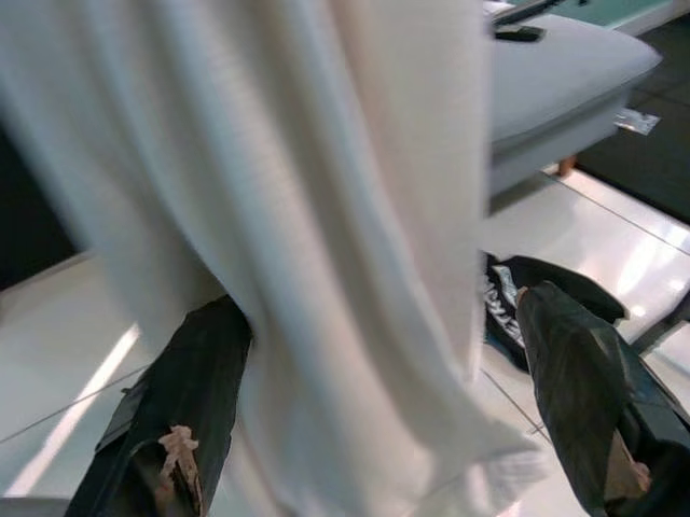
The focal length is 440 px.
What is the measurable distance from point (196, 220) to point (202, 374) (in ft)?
0.097

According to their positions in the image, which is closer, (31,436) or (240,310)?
(240,310)

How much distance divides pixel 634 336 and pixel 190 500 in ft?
3.080

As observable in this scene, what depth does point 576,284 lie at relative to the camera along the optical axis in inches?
33.52

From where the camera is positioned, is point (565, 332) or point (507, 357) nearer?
point (565, 332)

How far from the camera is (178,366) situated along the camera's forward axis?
0.077 m

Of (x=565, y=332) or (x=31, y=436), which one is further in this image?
(x=31, y=436)

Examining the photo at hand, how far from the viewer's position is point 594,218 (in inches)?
39.13

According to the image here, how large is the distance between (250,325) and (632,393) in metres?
0.071

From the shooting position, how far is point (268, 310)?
0.309 feet

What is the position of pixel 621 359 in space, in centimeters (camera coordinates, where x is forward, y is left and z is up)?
(7.3, -4.7, -1.9)

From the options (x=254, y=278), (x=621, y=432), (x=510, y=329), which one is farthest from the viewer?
(x=510, y=329)

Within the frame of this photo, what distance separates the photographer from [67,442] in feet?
2.878

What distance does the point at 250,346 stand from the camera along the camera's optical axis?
9.7 centimetres

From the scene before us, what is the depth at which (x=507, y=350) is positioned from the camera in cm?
82.3

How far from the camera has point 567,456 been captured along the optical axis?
7.8cm

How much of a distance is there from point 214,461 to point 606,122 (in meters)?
1.107

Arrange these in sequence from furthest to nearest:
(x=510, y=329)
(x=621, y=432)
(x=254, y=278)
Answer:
1. (x=510, y=329)
2. (x=254, y=278)
3. (x=621, y=432)

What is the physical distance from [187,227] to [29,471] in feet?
3.490

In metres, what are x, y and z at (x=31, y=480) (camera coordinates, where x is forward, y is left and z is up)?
(0.839, 0.610, -0.452)

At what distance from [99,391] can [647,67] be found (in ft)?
4.406

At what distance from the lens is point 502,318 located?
83.9 cm

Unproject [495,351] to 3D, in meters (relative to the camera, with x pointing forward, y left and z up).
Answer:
(0.838, -0.291, -0.199)
